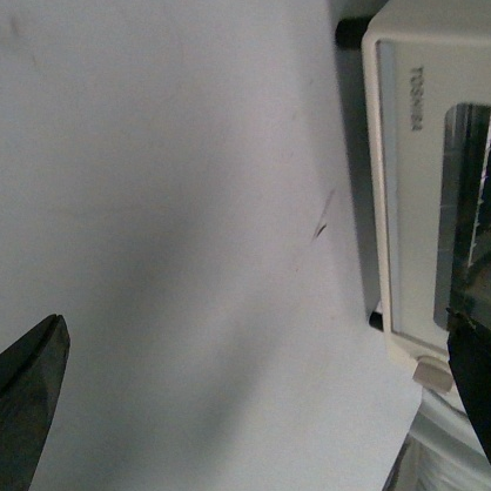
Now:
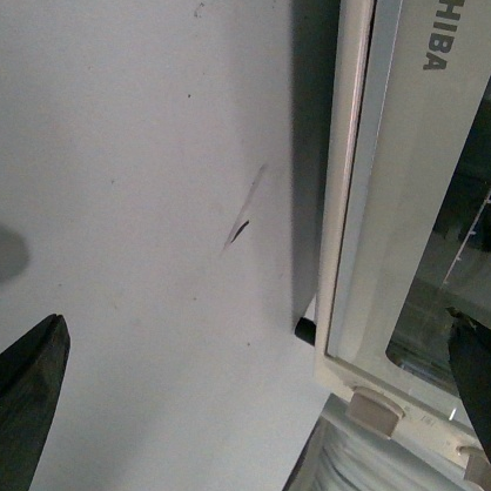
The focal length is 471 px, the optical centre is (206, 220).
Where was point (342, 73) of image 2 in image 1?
[371, 135]
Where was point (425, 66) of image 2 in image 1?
[412, 129]
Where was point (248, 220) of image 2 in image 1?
[326, 223]
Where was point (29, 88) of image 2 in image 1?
[236, 157]
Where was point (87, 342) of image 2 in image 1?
[248, 279]
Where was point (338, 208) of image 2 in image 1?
[382, 213]
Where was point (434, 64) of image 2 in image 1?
[416, 127]
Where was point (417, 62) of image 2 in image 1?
[408, 127]
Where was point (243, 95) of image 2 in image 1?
[318, 151]
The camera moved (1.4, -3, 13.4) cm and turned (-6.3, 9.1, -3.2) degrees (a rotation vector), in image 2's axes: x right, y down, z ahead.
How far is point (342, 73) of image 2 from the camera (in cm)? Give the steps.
In image 1: (371, 135)
Lens distortion: small
With the camera's turn undone = (371, 135) rotated by (6.3, -9.1, 3.2) degrees = (300, 92)
Parallax in x = 300 − 342 = -42 px
Pixels from centre = 300 − 206 = 94 px
Depth = (focal length × move right − pixels from centre × move ahead) / parallax = (471 × 1.4 − 94 × 13.4) / (-42) = (659.4 − 1259.6) / (-42) = -600.2 / (-42) = 14.3 cm
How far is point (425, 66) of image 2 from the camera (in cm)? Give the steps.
In image 1: (412, 129)
Lens distortion: small
With the camera's turn undone = (412, 129) rotated by (6.3, -9.1, 3.2) degrees = (338, 90)
Parallax in x = 338 − 425 = -87 px
Pixels from centre = 338 − 206 = 132 px
Depth = (focal length × move right − pixels from centre × move ahead) / parallax = (471 × 1.4 − 132 × 13.4) / (-87) = (659.4 − 1768.8) / (-87) = -1109.4 / (-87) = 12.8 cm
